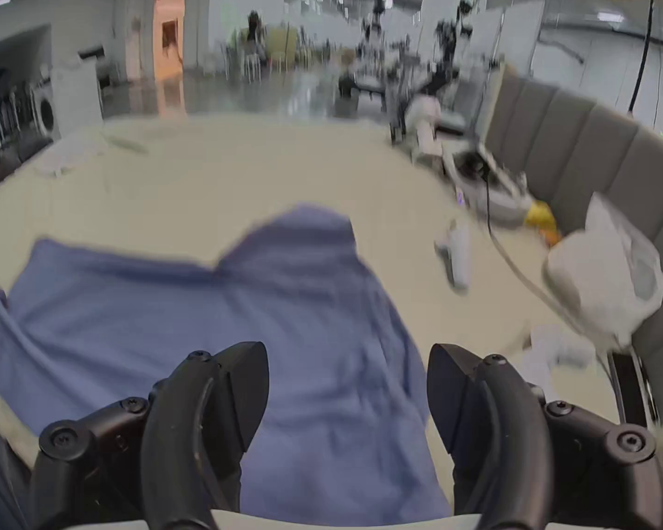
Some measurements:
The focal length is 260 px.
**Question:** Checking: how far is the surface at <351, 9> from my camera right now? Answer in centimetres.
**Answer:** 414.4 centimetres

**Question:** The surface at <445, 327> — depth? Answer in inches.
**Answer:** 12.9 inches

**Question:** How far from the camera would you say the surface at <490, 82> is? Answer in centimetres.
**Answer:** 218.8 centimetres

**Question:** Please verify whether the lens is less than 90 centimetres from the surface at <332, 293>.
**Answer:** Yes

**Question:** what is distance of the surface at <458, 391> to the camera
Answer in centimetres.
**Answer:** 7.9 centimetres

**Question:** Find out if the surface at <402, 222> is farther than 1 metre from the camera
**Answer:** No

